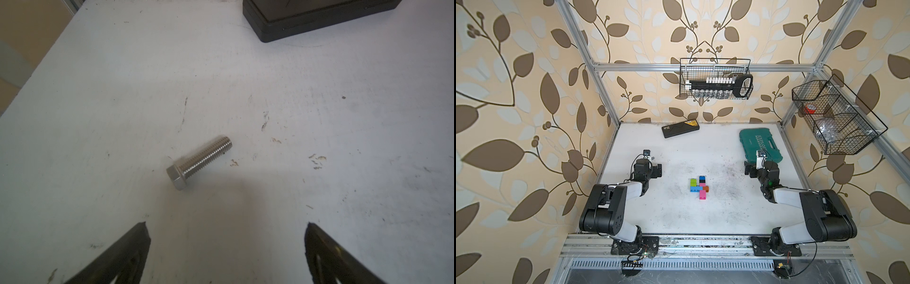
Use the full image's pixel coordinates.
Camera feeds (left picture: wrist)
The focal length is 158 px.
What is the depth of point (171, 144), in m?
0.17
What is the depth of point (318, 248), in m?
0.08
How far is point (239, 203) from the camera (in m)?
0.14
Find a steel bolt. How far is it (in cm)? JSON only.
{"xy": [198, 163], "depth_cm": 14.7}
